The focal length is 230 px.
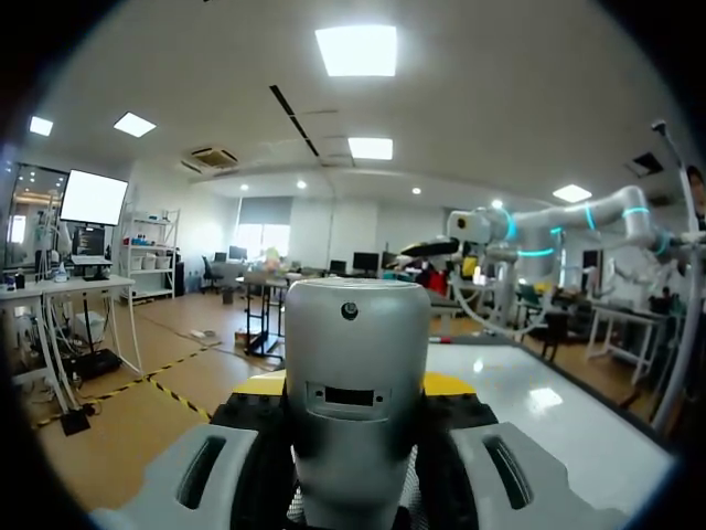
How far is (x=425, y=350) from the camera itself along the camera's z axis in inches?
3.08

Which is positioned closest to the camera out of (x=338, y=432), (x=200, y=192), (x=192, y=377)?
(x=338, y=432)

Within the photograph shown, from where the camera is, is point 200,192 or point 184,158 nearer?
point 184,158

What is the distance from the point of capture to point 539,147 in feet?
6.457

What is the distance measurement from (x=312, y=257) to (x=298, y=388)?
5.152 m

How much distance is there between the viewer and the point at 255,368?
1.831 meters

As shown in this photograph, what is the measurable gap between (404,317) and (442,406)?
3.7cm

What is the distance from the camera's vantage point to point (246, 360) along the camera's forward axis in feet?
6.374

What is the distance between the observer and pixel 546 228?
417 mm

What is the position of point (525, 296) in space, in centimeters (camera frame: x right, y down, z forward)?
(192.7, 27.0, 219.1)

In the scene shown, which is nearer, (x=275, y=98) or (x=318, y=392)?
(x=318, y=392)

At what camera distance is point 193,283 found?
4.342 m

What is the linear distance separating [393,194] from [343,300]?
5.027 m

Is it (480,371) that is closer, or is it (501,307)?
(480,371)

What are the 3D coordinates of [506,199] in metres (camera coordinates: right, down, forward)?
(3.007, -1.496, 3.883)

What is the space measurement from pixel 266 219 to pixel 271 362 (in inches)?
153.08

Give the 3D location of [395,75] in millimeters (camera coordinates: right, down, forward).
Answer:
(328, -1752, 1505)

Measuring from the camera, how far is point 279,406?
2.85 inches

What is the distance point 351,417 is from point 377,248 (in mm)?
5076

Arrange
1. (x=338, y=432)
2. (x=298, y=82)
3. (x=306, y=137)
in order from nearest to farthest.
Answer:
1. (x=338, y=432)
2. (x=298, y=82)
3. (x=306, y=137)

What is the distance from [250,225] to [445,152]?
4.371m

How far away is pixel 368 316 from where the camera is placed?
6.8 centimetres

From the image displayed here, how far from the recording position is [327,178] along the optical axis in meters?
4.093
